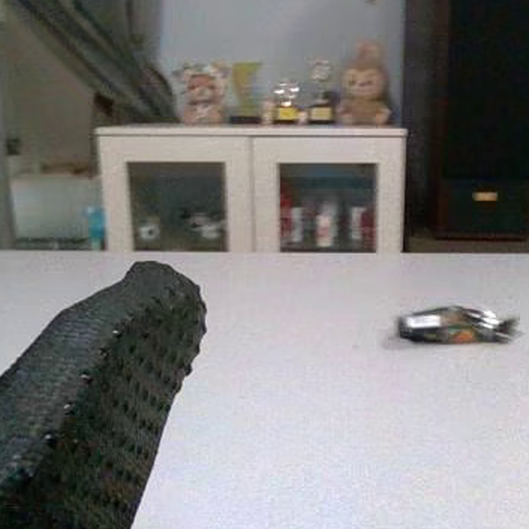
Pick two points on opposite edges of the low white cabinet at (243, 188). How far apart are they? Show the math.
Real size: about 66.8 cm
Opposite edges: (102, 188), (405, 190)
Apparent size = sqrt((405 - 102)^2 + (190 - 188)^2) = 303 px
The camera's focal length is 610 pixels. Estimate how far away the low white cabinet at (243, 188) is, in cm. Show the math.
Distance from the camera = focal length * real size / apparent size = 610 * 66.8 / 303 = 134.5 cm
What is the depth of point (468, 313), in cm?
61.5
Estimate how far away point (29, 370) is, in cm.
6.8
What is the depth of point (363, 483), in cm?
39.5
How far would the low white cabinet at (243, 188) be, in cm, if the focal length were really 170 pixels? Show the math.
Distance from the camera = focal length * real size / apparent size = 170 * 66.8 / 303 = 37.5 cm
